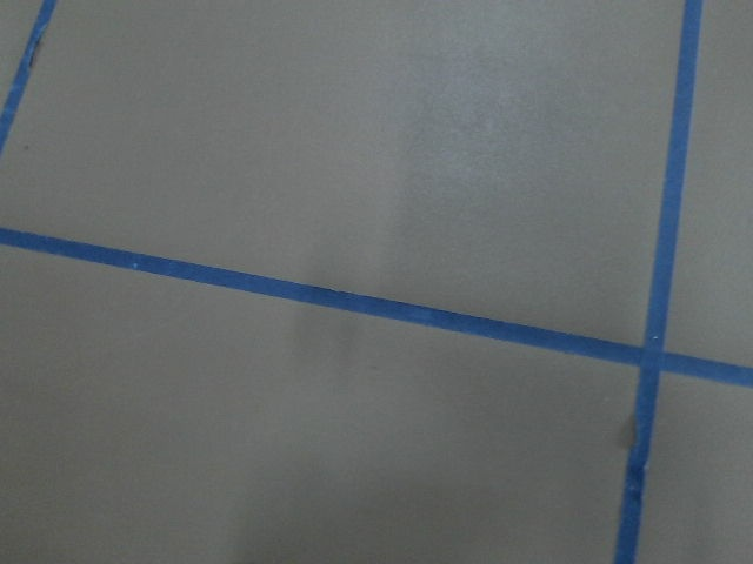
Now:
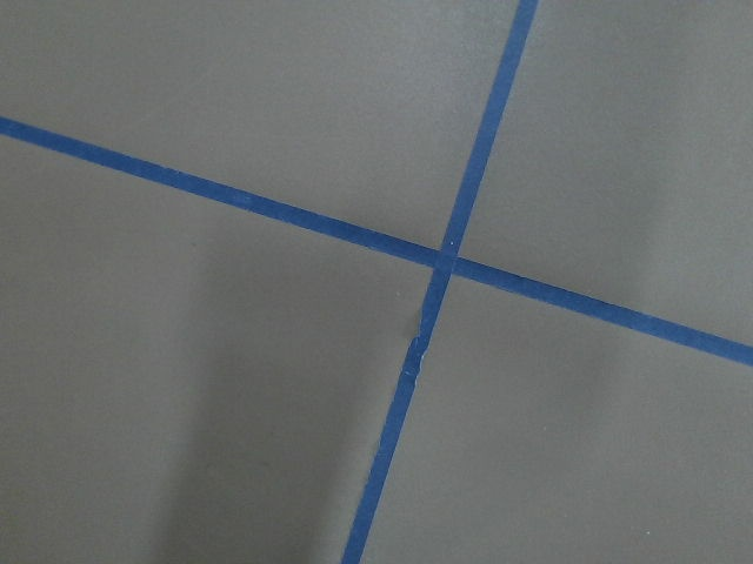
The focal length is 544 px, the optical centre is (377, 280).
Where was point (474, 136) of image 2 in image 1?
[656, 226]
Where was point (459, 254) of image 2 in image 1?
[665, 349]
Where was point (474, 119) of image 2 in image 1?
[653, 208]
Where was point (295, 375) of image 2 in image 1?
[504, 504]
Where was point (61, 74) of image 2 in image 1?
[221, 209]
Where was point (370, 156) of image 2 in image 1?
[549, 257]
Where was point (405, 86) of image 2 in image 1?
[574, 184]
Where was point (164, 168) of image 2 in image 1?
[334, 292]
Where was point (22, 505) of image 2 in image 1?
out of view
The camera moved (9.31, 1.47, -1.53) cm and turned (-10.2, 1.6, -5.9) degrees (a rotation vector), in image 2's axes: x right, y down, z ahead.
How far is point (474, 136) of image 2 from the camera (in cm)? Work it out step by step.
Match in image 1: (656, 226)
Lens distortion: small
Without the rotation = (656, 226) rotated by (10.2, -1.6, 5.9) degrees = (654, 156)
Parallax in x = 654 - 474 = 180 px
Pixels from centre = 654 - 377 = 277 px
Depth = (focal length × move right - pixels from centre × move ahead) / parallax = (544 × 9.31 - 277 × (-1.53)) / 180 = (5064.64 - (-423.81)) / 180 = 5488.45 / 180 = 30.5 cm
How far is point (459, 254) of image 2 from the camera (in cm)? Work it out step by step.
Match in image 1: (665, 349)
Lens distortion: small
Without the rotation = (665, 349) rotated by (10.2, -1.6, 5.9) degrees = (639, 279)
Parallax in x = 639 - 459 = 180 px
Pixels from centre = 639 - 377 = 262 px
Depth = (focal length × move right - pixels from centre × move ahead) / parallax = (544 × 9.31 - 262 × (-1.53)) / 180 = (5064.64 - (-400.86)) / 180 = 5465.5 / 180 = 30.4 cm
